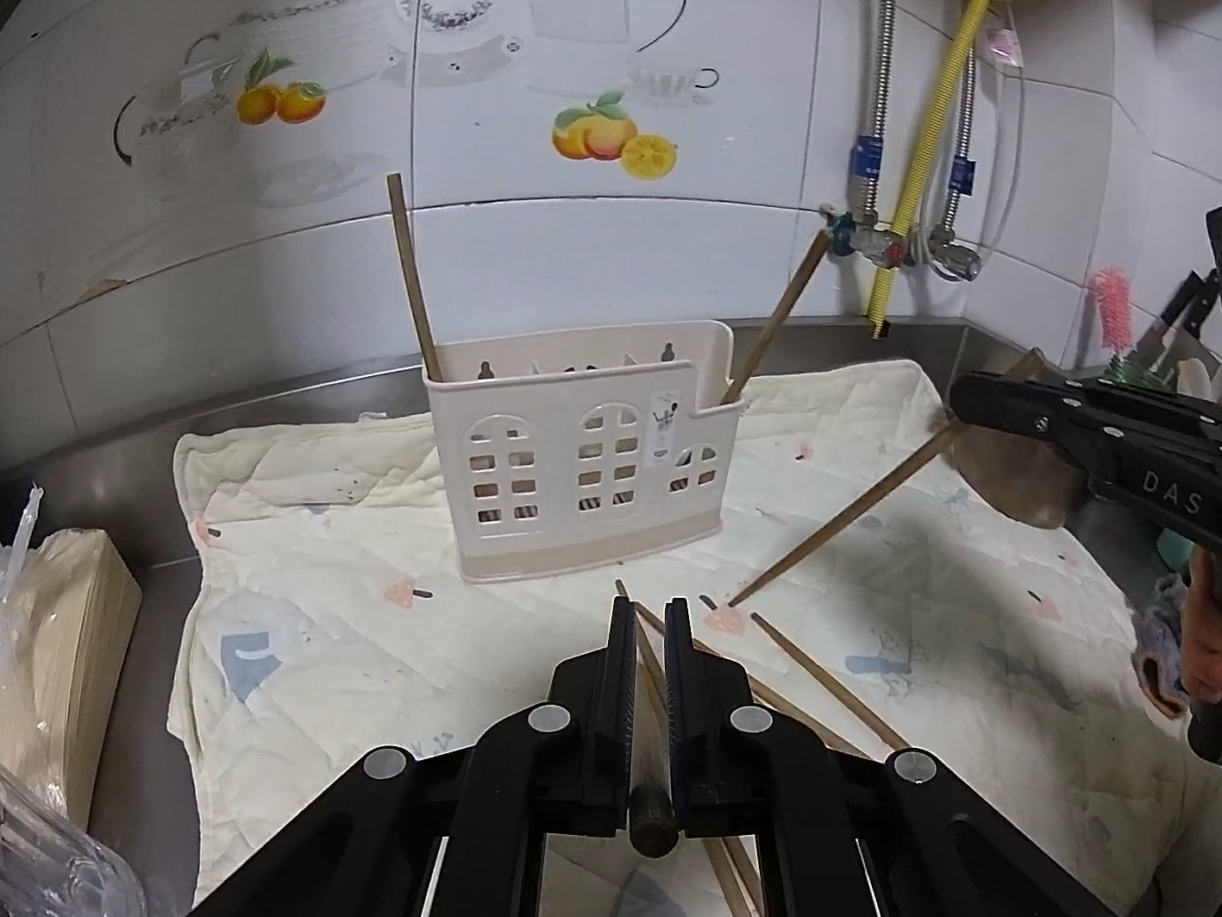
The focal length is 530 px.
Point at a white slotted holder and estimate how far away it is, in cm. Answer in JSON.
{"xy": [585, 446], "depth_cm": 30.1}
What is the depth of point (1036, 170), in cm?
42.0
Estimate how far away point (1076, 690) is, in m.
0.26
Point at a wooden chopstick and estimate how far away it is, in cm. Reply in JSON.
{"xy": [786, 644], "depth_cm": 30.5}
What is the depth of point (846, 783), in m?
0.07
